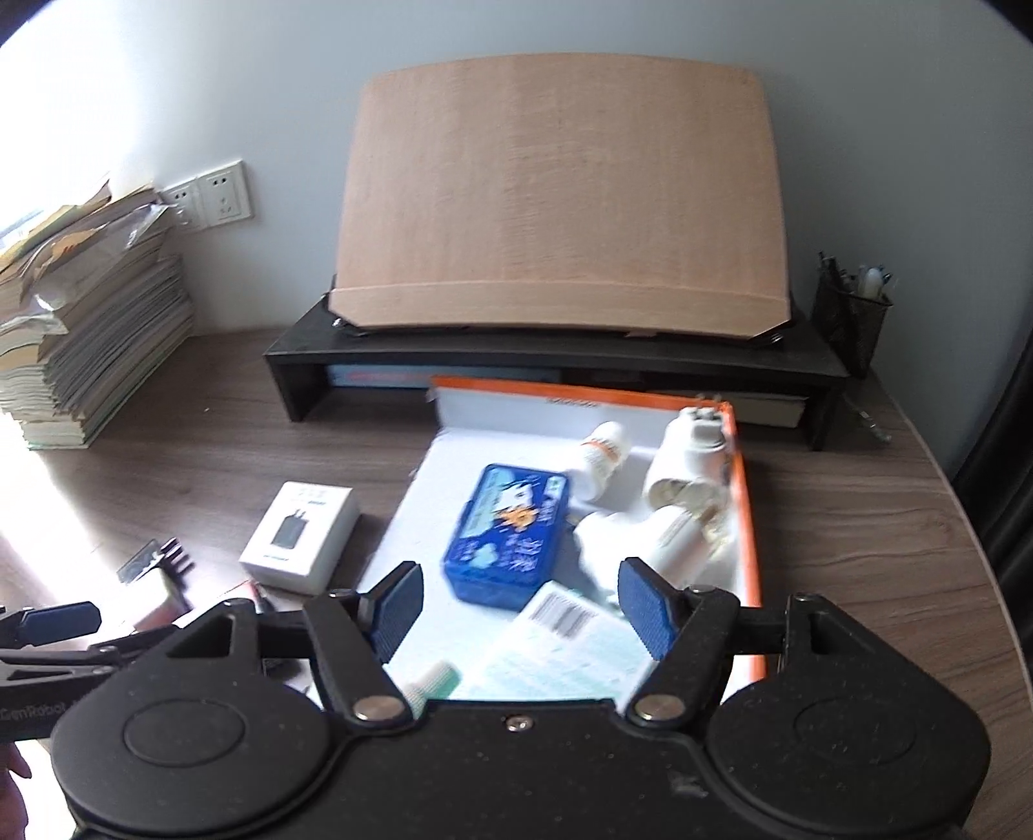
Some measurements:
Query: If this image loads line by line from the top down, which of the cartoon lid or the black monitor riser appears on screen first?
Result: the black monitor riser
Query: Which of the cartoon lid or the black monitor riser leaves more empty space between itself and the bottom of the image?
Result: the black monitor riser
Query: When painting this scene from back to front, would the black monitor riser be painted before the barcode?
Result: yes
